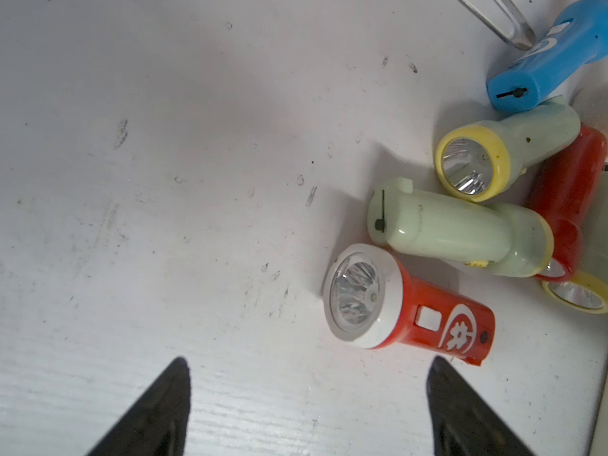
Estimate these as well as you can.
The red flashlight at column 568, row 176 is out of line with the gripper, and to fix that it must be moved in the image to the left.
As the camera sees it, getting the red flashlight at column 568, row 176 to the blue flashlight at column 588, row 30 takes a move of 0.9 cm right, 10.0 cm up and 0.7 cm back.
